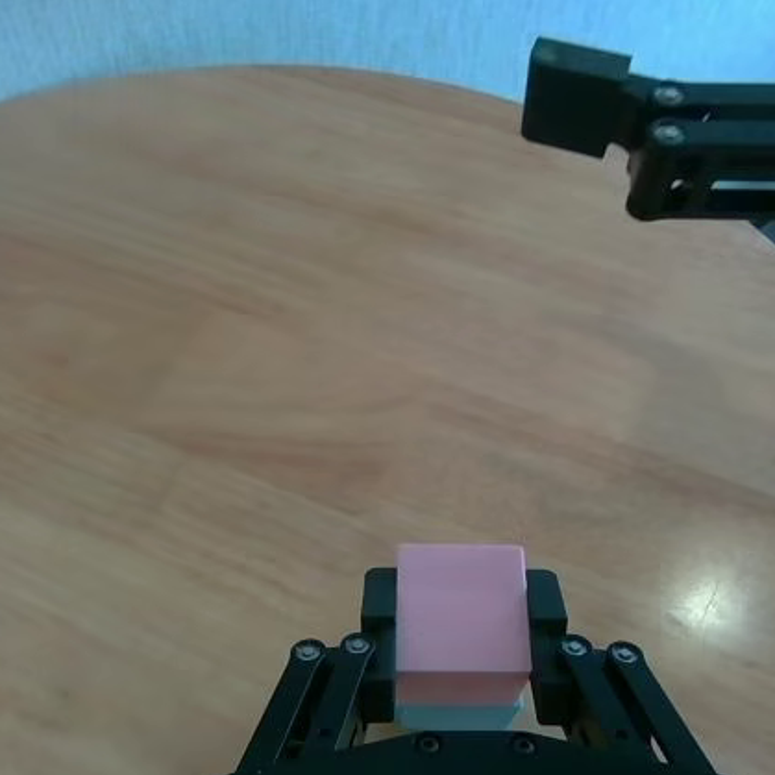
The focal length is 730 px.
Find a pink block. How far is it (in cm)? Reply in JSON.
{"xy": [463, 629], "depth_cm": 15.6}
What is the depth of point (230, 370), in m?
0.316
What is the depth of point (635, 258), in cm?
37.4
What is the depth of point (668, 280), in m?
0.366
